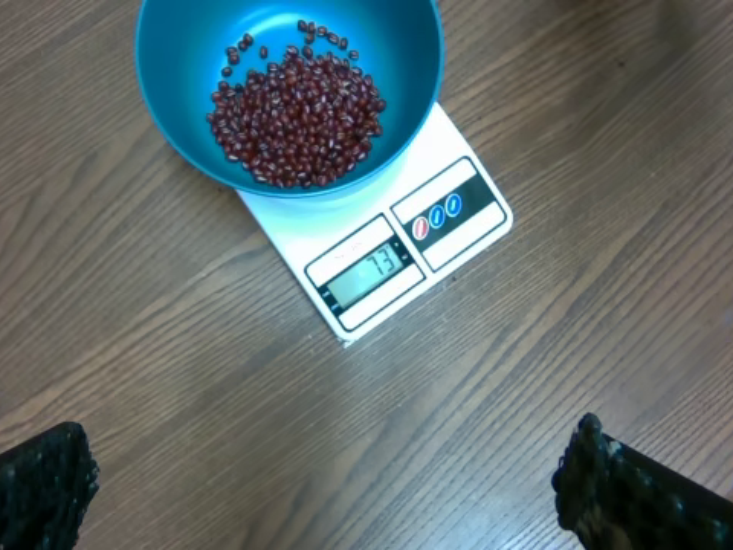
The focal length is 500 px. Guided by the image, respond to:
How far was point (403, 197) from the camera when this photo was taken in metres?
0.35

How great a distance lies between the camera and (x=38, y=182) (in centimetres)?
34.6

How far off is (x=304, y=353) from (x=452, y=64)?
246mm

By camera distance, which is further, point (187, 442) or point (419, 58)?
point (187, 442)

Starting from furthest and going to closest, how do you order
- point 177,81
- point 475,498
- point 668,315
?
point 668,315 → point 475,498 → point 177,81

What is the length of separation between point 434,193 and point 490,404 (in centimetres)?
15.7

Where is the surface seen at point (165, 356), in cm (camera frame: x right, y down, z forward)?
(-14.3, 5.8, 34.4)

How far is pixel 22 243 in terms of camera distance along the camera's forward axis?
1.119 ft

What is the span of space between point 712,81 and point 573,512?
1.418 feet

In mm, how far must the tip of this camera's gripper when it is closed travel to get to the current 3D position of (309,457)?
272

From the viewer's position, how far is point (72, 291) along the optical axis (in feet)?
1.12

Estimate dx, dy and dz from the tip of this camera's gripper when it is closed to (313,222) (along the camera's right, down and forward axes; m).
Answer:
(-0.030, -0.070, 0.245)

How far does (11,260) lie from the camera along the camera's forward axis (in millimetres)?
339

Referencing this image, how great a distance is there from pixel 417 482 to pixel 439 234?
0.578 ft

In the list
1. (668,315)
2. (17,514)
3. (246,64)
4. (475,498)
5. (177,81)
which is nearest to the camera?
(17,514)

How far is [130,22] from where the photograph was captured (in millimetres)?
364

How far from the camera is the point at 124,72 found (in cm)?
36.0

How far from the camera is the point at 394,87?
1.080 ft

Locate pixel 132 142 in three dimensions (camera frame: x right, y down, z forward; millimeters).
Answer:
(-173, -98, 356)

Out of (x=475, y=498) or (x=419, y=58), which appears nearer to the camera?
(x=419, y=58)

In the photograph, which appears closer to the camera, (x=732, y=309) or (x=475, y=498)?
(x=475, y=498)

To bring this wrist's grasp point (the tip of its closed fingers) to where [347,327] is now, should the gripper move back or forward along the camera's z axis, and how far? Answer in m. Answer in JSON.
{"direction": "forward", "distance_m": 0.249}

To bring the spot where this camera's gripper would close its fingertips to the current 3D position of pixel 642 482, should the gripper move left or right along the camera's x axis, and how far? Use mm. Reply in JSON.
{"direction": "right", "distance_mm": 49}

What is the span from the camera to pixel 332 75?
1.064ft

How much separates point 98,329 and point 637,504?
1.150ft

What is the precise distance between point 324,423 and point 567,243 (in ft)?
0.73

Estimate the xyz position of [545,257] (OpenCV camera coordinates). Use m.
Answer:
(0.133, -0.013, 0.378)
